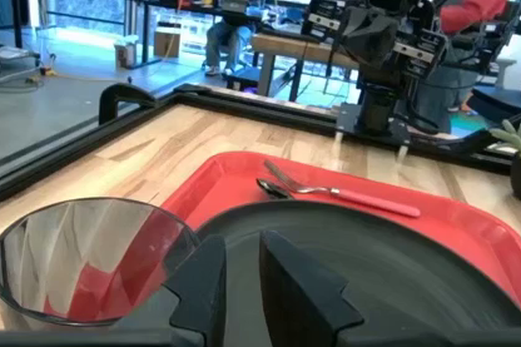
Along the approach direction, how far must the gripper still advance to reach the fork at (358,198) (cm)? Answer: 35.3 centimetres or so.
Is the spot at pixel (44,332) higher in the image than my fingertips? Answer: No.
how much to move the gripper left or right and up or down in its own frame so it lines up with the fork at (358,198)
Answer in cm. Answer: Move 17.5 centimetres to the right and 13.1 centimetres down.
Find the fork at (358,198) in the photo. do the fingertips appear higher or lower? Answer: In the photo, the fingertips appear lower than the fork at (358,198).
